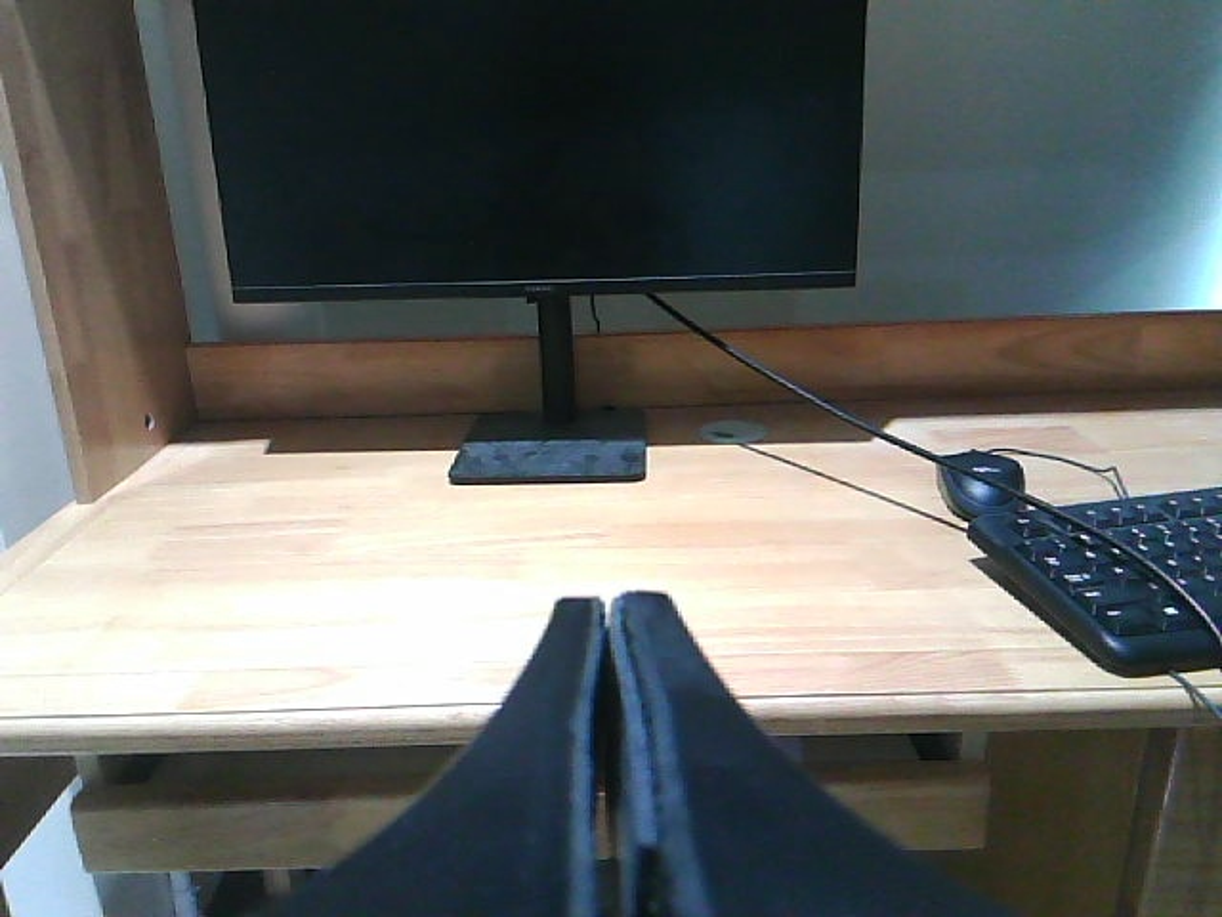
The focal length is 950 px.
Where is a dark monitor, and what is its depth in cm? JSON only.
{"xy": [535, 142], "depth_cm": 79.1}
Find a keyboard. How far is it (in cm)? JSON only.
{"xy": [1117, 583], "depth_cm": 57.3}
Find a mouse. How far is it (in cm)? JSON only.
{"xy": [980, 478], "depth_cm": 69.2}
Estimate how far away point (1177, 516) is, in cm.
64.8
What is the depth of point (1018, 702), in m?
0.521
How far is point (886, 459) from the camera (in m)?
0.856
